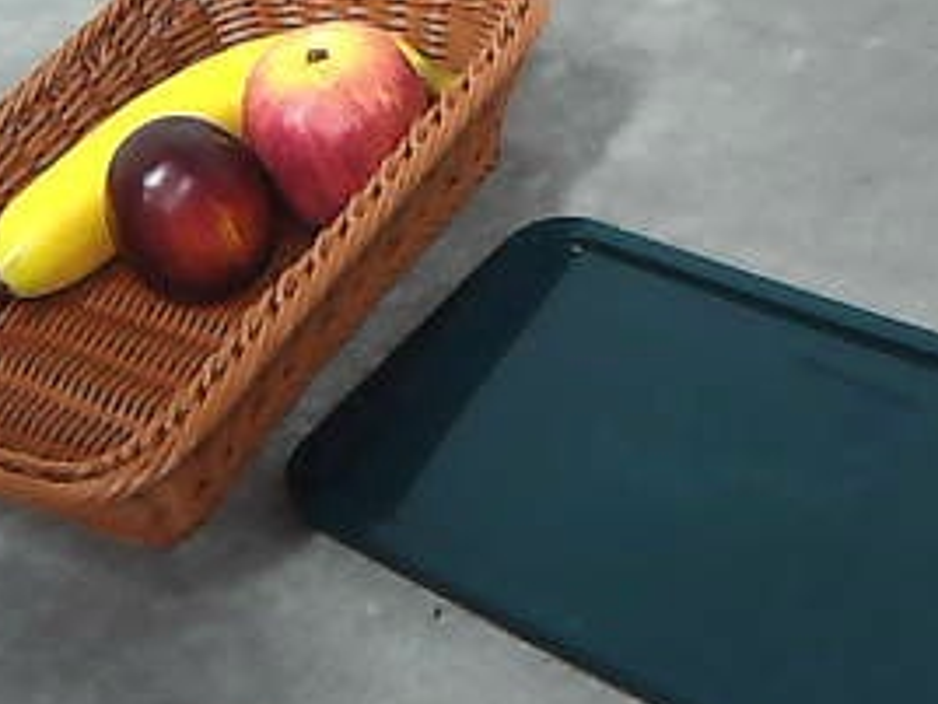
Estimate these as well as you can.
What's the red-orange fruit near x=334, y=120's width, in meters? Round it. 0.07 m
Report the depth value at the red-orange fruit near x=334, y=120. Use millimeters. 567 mm
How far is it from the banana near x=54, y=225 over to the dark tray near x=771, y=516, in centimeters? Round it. 29 cm
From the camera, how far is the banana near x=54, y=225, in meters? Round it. 0.59 m
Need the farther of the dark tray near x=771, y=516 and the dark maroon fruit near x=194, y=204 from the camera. The dark maroon fruit
